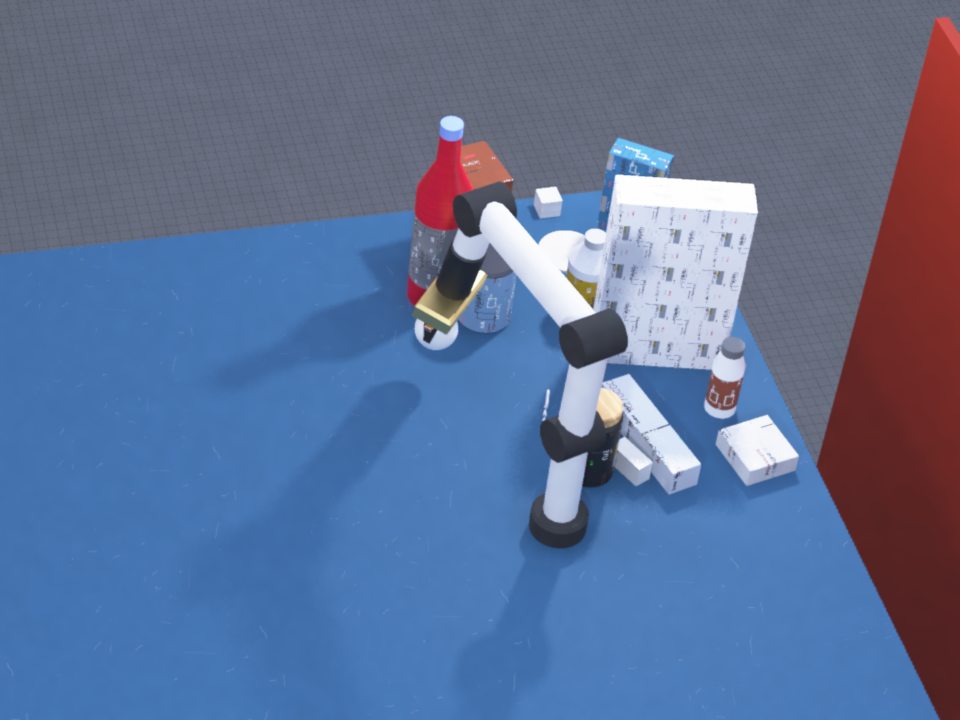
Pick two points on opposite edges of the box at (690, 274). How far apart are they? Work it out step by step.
Physical span ≈ 18.8 cm
Opposite edges: (602, 260), (741, 283)
Span in the image = √((741 − 602)² + (283 − 260)²) = 141 px
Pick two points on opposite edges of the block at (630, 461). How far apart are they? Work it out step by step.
Physical span ≈ 5.4 cm
Opposite edges: (617, 450), (648, 478)
Span in the image = √((648 − 617)² + (478 − 450)²) = 42 px
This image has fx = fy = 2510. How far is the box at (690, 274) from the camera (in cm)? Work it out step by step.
Distance from the camera = focal length × physical span / span in the image = 2510 × 18.8 / 141 = 334.7 cm
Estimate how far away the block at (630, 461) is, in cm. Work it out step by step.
Distance from the camera = focal length × physical span / span in the image = 2510 × 5.4 / 42 = 322.7 cm
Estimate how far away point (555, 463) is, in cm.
306.9
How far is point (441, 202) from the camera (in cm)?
330.4
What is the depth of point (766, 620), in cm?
309.2
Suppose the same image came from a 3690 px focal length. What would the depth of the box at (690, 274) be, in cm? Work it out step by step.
Distance from the camera = focal length × physical span / span in the image = 3690 × 18.8 / 141 = 492.0 cm
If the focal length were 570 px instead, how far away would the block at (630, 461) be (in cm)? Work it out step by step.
Distance from the camera = focal length × physical span / span in the image = 570 × 5.4 / 42 = 73.3 cm
